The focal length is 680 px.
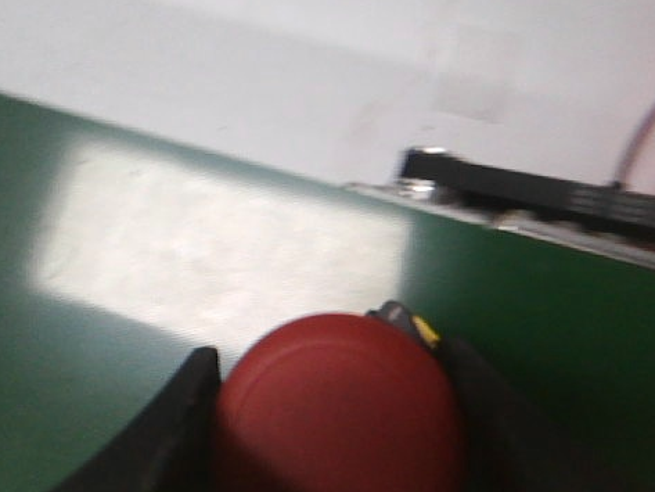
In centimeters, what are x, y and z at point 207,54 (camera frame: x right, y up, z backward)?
(-5.4, 8.6, -30.3)

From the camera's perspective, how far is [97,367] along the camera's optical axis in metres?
0.21

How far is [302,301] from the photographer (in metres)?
0.21

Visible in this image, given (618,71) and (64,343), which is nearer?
(64,343)

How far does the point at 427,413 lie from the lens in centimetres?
8.9

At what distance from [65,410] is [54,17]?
19.2 centimetres

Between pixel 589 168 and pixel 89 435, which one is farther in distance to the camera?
pixel 589 168

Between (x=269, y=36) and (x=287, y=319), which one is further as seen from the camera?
(x=269, y=36)

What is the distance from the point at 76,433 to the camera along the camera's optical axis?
21.0 cm

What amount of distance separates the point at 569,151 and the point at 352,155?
8.9 cm

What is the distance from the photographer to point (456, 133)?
0.939ft

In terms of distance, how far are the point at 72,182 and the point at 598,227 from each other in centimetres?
17.0

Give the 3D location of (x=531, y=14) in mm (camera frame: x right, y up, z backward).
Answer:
(88, 100, -292)

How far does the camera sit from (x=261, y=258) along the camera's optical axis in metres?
0.21

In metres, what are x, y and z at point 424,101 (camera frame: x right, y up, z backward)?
(0.042, 0.062, -0.290)

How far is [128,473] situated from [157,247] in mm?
144

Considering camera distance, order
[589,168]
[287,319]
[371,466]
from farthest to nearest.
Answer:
[589,168], [287,319], [371,466]

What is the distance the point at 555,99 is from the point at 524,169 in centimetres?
3.4

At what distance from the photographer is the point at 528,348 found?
0.20 m

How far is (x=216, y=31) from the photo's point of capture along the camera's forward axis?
0.30 metres

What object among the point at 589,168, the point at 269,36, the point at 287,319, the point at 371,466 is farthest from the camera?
the point at 269,36

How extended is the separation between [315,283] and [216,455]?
0.387ft

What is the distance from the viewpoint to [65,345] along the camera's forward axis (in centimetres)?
21.5
